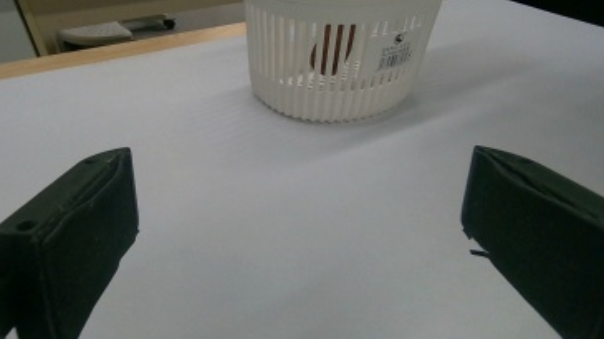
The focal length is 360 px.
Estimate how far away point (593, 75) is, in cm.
35.2
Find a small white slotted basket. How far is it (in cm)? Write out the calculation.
Location: (326, 78)
Edges: (247, 31), (429, 34)
Apparent size = sqrt((429 - 247)**2 + (34 - 31)**2) = 182 px
Physical size ~ 13.7 cm
Depth = focal length * physical size / apparent size = 360 * 13.7 / 182 = 27.1 cm
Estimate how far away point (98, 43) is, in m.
1.773
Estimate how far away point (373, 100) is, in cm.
27.6
